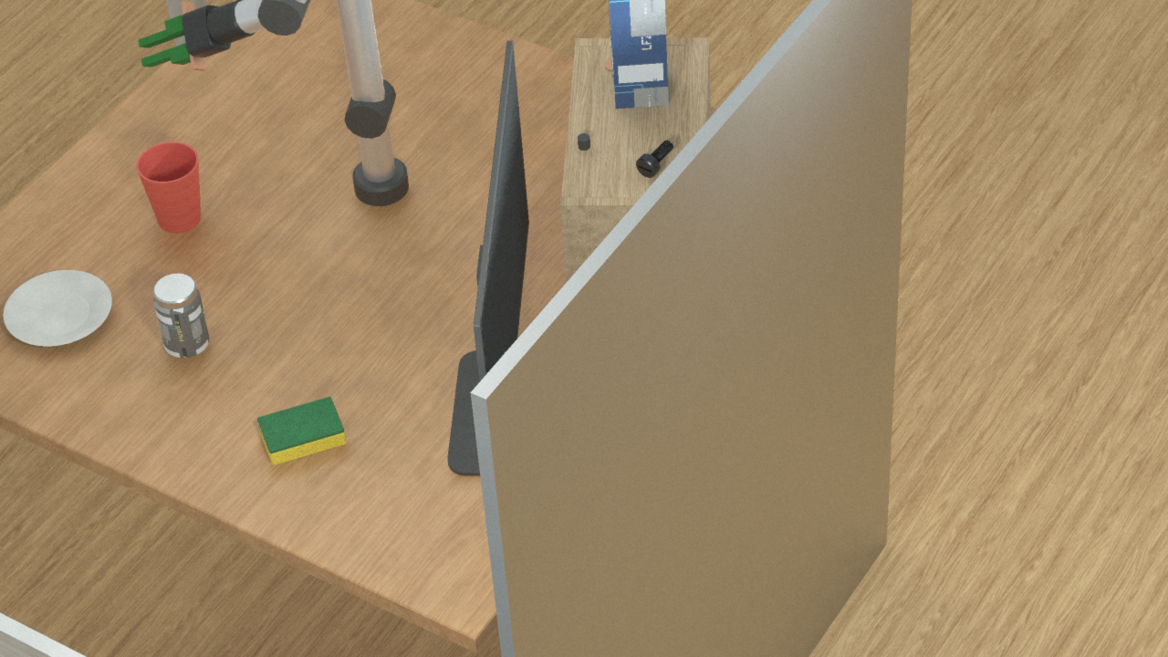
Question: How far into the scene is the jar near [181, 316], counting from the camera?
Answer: Approx. 352 cm

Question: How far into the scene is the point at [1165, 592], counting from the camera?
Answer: Approx. 426 cm

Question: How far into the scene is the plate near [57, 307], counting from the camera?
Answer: Approx. 366 cm

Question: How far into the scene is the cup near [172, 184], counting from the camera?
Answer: Approx. 368 cm

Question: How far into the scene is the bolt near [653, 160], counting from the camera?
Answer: Approx. 342 cm

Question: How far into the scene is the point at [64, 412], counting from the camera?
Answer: Approx. 352 cm

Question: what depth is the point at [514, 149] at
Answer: Approx. 337 cm

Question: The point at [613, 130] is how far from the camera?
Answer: Approx. 351 cm

